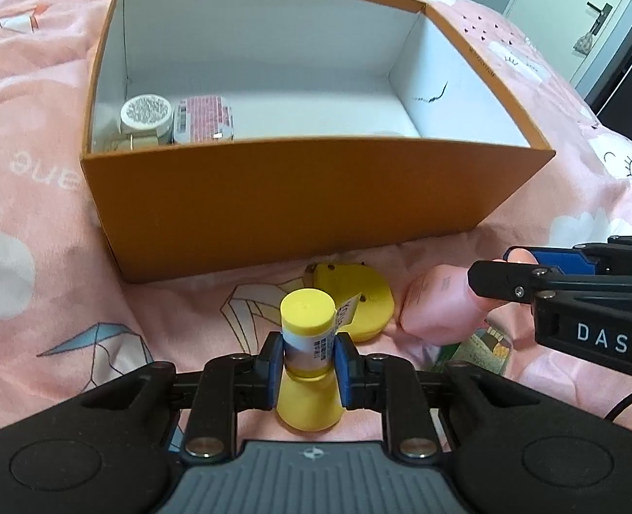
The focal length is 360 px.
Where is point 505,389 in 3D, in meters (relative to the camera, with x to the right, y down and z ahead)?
(0.047, 0.033, 0.078)

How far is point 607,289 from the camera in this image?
103 mm

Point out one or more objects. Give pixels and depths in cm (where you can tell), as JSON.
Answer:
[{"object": "yellow-capped bottle", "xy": [308, 333], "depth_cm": 13.3}, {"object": "open orange box", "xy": [291, 201], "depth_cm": 18.5}, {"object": "pink-labelled tin", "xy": [204, 120], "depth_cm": 26.3}, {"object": "green printed packet", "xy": [481, 348], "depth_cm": 23.0}, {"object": "flat yellow disc", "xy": [365, 303], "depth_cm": 23.4}, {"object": "door", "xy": [604, 2]}]

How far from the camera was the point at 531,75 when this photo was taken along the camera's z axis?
0.744 metres

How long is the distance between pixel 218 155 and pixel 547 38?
2623 mm

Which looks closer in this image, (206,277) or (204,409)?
(204,409)

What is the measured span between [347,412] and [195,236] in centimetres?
12.8

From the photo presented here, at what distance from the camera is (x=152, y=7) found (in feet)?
0.744

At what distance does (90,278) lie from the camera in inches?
6.33

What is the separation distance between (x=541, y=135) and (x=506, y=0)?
8.874 feet

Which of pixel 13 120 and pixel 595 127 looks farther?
pixel 595 127

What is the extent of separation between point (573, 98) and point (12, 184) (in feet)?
3.807

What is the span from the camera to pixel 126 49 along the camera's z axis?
25.4 centimetres

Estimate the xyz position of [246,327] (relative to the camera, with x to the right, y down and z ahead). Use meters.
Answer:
(-0.041, 0.041, 0.209)

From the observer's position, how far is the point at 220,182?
154mm

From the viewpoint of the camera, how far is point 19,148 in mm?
154

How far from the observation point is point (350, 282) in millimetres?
240
